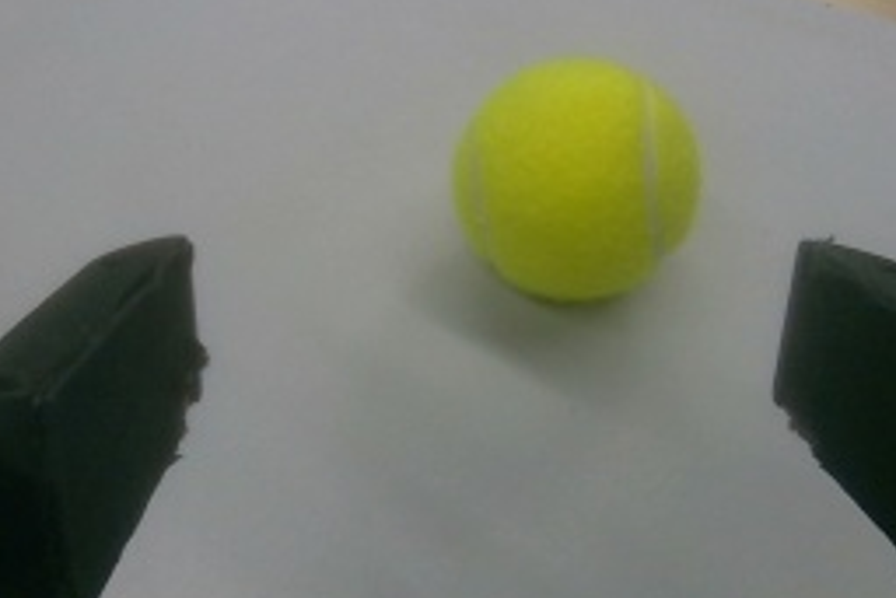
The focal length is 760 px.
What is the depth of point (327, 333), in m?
0.22
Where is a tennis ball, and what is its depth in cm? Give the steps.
Location: (575, 152)
Edges: (494, 268), (659, 87)
Size in pixels = √((659 - 494)² + (268 - 87)²) = 245 px
Physical size ≈ 6.4 cm
Depth = focal length · physical size / size in pixels = 760 · 6.4 / 245 = 19.9 cm
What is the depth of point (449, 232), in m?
0.25
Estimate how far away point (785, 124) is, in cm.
30.0
